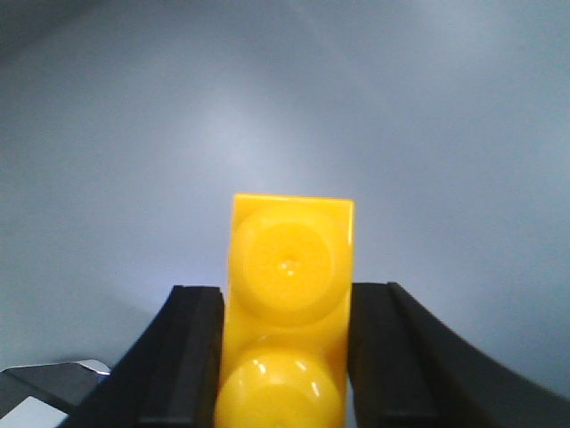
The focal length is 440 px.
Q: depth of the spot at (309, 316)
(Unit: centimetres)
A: About 11.1 cm
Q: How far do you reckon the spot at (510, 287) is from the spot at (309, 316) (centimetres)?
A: About 117.6 cm
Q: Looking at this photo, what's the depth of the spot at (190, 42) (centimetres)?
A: About 127.7 cm
